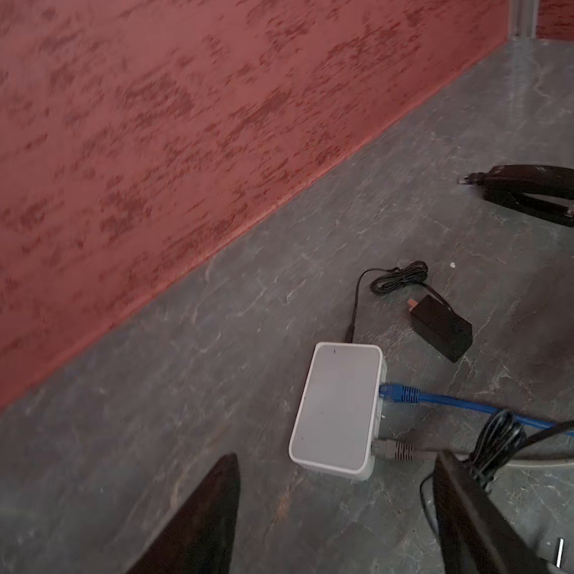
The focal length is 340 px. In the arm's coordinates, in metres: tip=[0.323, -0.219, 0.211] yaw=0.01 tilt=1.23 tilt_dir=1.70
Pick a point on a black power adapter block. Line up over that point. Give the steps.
Black power adapter block: at (441, 326)
Going straight down, the gripper lands at: (422, 555)
Error right in the image ≈ 0.047 m
Error up in the image ≈ 0.144 m
Image right, in the arm's axes = (cos(yaw), sin(yaw)) = (cos(0.01), sin(0.01)) = (1.000, 0.010)
Image up, in the arm's axes = (-sin(yaw), cos(yaw)) = (-0.010, 1.000)
Move = error right · image right + error up · image up = 0.047 · (1.000, 0.010) + 0.144 · (-0.010, 1.000) = (0.046, 0.144) m
New position = tip + move = (0.323, -0.219) + (0.046, 0.144) = (0.369, -0.075) m
Length of the move = √(0.046² + 0.144²) = 0.151 m
Lined up before the move (within 0.02 m)? 0.151 ≥ 0.02, so no
